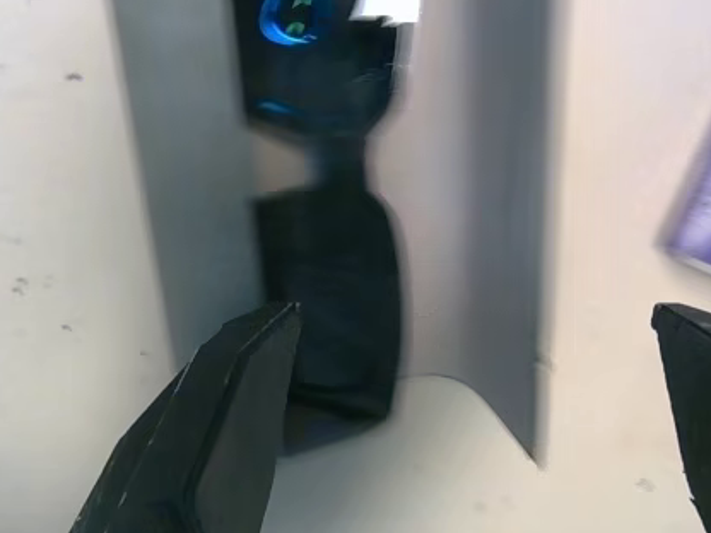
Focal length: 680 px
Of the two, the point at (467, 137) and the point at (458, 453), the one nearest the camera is the point at (467, 137).
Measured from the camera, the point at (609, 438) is 25.6 cm away.
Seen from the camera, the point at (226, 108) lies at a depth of 13.9 cm.
